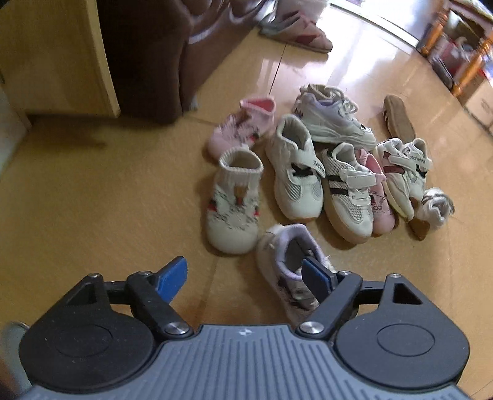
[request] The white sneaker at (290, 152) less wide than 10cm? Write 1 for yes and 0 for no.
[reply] 1
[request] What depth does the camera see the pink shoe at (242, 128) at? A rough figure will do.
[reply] 34cm
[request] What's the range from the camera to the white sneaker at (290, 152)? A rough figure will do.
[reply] 31cm
